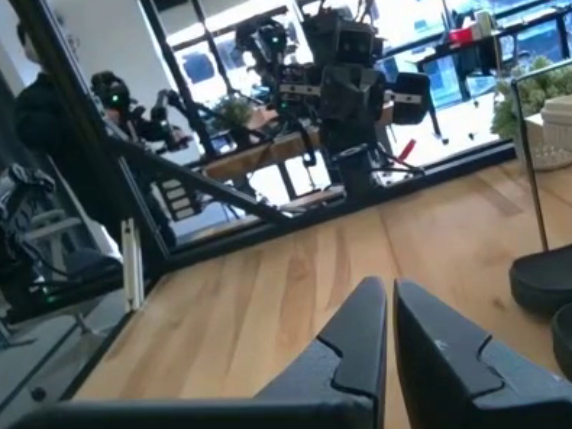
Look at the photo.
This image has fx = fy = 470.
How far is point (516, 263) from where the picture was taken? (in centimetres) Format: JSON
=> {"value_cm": 38.2}
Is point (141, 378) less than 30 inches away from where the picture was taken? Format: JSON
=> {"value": true}
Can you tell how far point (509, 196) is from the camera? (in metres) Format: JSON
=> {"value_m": 0.576}
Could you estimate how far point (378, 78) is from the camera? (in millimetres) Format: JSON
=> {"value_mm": 562}
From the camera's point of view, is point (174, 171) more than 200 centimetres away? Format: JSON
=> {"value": false}
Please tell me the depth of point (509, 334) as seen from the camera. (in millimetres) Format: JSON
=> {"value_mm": 345}
